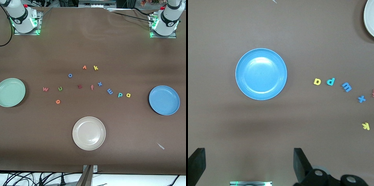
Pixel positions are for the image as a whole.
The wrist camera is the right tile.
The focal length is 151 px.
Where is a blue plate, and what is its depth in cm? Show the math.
Location: (261, 74)
Edges: (235, 67), (286, 80)
Size in pixels = √((286 − 235)² + (80 − 67)²) = 53 px
Real size ≈ 19.9 cm
Depth = focal length × real size ÷ size in pixels = 151 × 19.9 ÷ 53 = 56.7 cm
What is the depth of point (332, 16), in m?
0.56
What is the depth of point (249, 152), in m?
0.65
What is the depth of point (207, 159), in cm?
66.3
